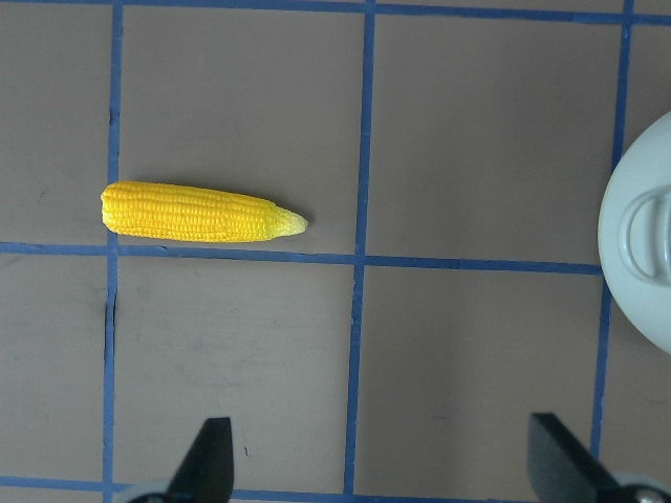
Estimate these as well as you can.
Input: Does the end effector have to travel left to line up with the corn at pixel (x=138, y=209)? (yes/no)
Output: Yes.
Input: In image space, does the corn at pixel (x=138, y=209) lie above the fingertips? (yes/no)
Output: Yes.
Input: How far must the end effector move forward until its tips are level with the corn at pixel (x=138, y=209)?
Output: About 27.0 cm.
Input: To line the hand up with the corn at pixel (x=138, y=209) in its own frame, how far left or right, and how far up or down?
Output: 18.6 cm left, 6.8 cm up.
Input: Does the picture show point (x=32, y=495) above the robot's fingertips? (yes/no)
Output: No.
